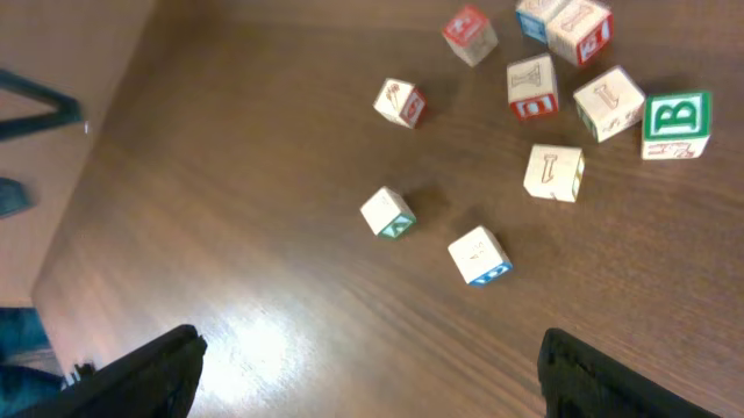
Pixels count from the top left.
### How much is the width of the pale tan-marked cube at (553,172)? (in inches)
1.4 inches.

